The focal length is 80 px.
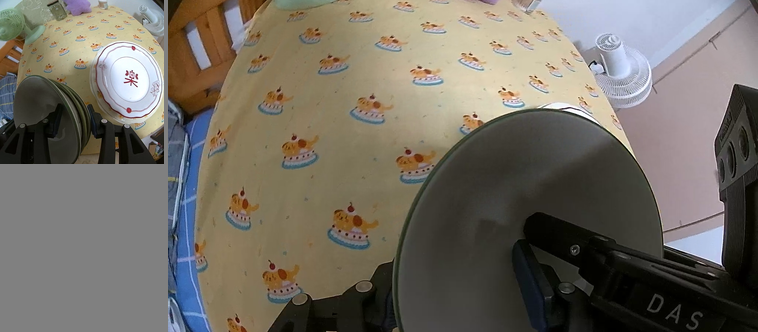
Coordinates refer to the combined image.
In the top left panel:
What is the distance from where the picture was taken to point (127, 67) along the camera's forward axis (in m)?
0.170

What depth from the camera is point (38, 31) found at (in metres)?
0.342

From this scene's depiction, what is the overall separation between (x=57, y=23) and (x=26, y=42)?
0.752 feet

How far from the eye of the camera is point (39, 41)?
0.329 meters

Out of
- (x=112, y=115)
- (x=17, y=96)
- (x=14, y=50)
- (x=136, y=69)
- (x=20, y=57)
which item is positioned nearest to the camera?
(x=17, y=96)

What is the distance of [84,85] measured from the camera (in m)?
0.208

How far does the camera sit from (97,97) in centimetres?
15.3

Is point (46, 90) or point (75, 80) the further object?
point (75, 80)

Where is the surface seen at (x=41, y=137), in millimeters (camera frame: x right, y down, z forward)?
(-34, 47, 47)

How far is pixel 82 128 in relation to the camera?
0.247 ft

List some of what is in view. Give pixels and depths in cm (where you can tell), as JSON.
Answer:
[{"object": "white plate", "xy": [129, 80], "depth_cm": 16.1}, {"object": "green fan", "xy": [7, 25]}]

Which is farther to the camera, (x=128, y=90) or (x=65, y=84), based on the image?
(x=65, y=84)

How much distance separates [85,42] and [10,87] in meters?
0.880

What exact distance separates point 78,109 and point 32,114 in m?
0.099

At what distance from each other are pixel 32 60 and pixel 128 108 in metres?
0.389

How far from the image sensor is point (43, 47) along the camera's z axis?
29.7 cm

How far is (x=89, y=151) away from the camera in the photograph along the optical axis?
0.149 m

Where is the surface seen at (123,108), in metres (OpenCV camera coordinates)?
(0.080, 0.049, 0.127)
